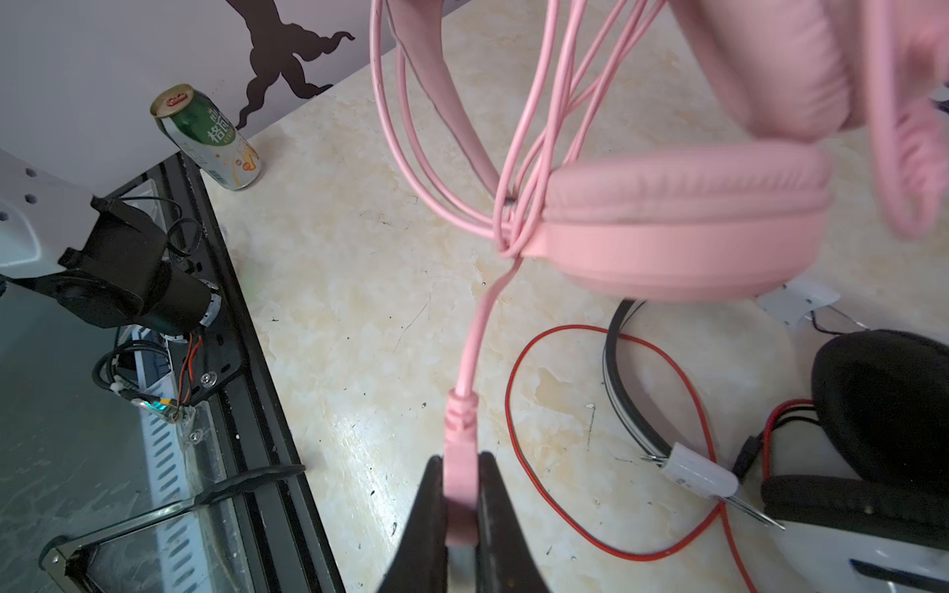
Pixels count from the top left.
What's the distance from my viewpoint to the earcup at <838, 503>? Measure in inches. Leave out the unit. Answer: 6.7
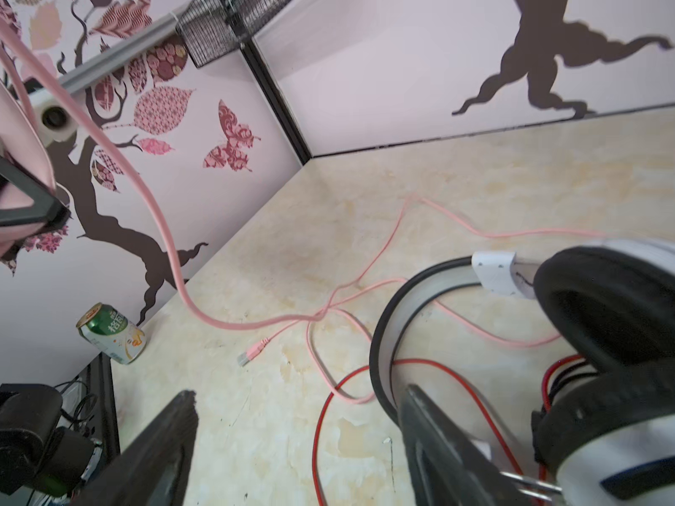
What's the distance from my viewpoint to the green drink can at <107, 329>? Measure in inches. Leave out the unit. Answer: 20.5
